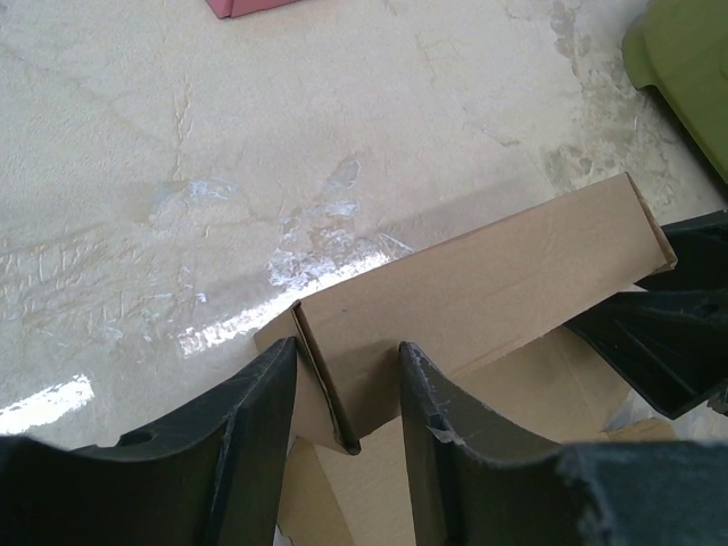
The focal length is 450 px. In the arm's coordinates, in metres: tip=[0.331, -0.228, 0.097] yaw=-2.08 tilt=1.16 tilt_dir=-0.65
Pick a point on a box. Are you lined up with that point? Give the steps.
Box: pixel (489, 290)
Spot straight below the gripper: (346, 349)
Error right in the image ~ 0.055 m
Error up in the image ~ 0.025 m
Image right, in the arm's axes = (cos(yaw), sin(yaw)) = (cos(-2.08), sin(-2.08)) = (-0.487, -0.873)
Image up, in the arm's axes = (-sin(yaw), cos(yaw)) = (0.873, -0.487)
Move = error right * image right + error up * image up = 0.055 * (-0.487, -0.873) + 0.025 * (0.873, -0.487) = (-0.005, -0.060) m
Goal = tip + move = (0.331, -0.228) + (-0.005, -0.060) = (0.326, -0.288) m
Length of the move = sqrt((-0.005)**2 + (-0.060)**2) = 0.060 m
Lined up (within 0.02 m)? 0.060 >= 0.02, so no
